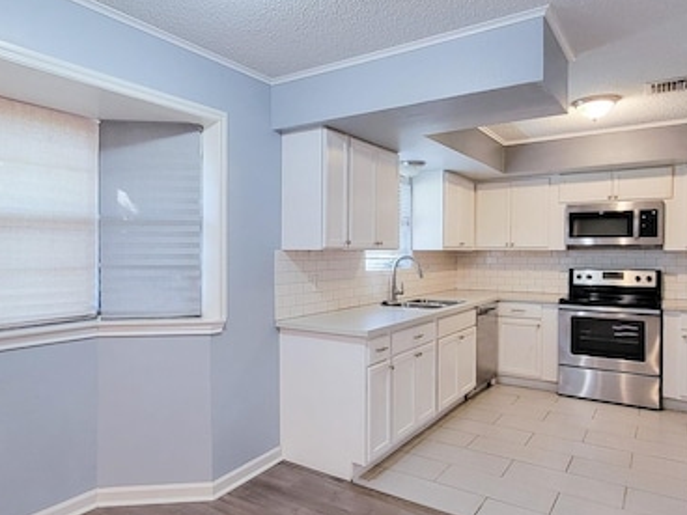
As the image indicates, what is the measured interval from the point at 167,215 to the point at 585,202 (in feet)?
13.2

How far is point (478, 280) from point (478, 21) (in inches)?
150

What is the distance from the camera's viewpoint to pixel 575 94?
355 cm

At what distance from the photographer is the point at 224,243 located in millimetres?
2754

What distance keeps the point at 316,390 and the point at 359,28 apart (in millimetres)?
2084

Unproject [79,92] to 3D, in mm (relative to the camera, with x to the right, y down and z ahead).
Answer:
(-1233, -766, 2166)

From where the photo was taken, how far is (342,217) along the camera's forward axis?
3.31 m

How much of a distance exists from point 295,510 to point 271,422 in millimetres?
641

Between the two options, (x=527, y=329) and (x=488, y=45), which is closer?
(x=488, y=45)

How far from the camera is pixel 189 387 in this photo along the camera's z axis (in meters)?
2.66

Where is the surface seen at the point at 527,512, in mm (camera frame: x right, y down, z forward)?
(939, 1333, 2702)

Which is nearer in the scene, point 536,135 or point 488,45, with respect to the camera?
point 488,45

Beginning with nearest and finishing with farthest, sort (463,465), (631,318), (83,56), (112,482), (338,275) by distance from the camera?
(83,56), (112,482), (463,465), (338,275), (631,318)

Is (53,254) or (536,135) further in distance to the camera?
(536,135)

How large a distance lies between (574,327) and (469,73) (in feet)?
10.2

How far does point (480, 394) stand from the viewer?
4.81 metres

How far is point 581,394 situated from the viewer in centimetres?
474

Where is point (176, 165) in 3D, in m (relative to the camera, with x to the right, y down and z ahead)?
(-0.97, -0.53, 2.74)

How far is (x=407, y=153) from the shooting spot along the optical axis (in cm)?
413

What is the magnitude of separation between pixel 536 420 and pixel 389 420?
1592mm

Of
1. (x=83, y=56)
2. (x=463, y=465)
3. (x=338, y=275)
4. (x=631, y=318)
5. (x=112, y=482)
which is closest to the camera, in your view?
(x=83, y=56)

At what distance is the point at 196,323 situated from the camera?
2.64 m

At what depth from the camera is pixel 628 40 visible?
268cm
